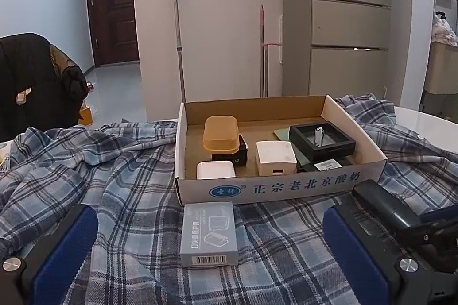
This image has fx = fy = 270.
Does a 0.02 m opening suffice to grasp the cardboard box at (209, 243) across its width? Return a boolean. -> false
Report the depth value at the white square block at (276, 155). Use meters. A rough figure will do. Number only. -> 0.32
